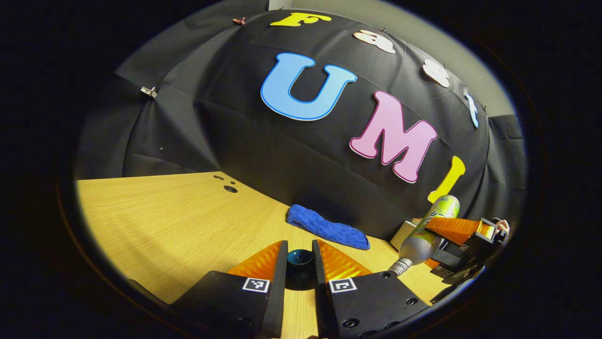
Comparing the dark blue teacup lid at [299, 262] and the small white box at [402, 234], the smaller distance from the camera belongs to the dark blue teacup lid.
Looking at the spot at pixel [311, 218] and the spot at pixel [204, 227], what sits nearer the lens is the spot at pixel [204, 227].
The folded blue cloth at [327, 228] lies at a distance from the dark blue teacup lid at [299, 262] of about 16.2 in.
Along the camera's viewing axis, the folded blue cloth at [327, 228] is 19.3 in out.
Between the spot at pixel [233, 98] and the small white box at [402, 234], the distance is 40.0 in.
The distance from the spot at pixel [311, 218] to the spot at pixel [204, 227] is 14.3 in.
